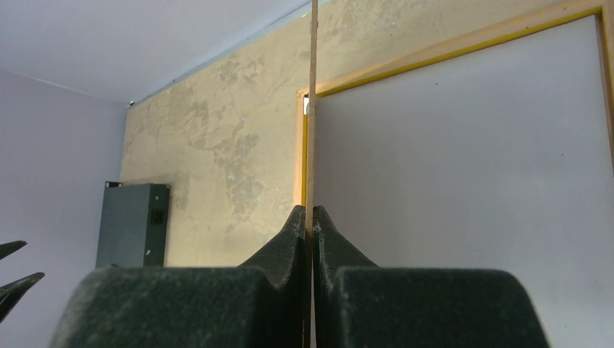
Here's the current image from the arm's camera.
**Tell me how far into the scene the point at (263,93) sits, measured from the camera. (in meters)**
Around 0.520 m

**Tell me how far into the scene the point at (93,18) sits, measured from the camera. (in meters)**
Around 0.559 m

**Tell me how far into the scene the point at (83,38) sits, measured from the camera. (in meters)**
Around 0.624 m

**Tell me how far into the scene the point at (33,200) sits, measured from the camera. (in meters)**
Around 0.782 m

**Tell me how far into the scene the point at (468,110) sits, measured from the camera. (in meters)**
Around 0.310 m

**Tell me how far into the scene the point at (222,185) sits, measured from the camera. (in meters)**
Around 0.560 m

